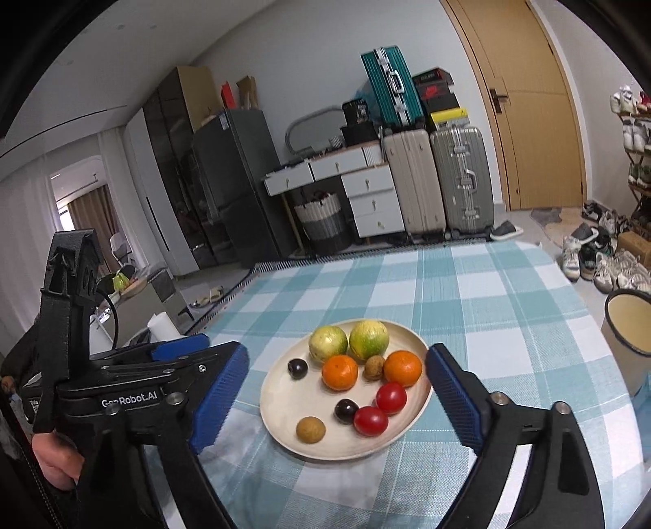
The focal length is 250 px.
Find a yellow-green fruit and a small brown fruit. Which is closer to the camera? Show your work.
Yellow-green fruit: at (328, 343), depth ≈ 30.2 cm
Small brown fruit: at (373, 367), depth ≈ 26.5 cm
Comparison: 26.5 < 30.2
Closer: small brown fruit
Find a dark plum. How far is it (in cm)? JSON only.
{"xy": [297, 368], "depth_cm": 30.5}
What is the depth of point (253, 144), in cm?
192.0
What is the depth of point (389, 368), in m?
0.25
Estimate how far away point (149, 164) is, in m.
2.30
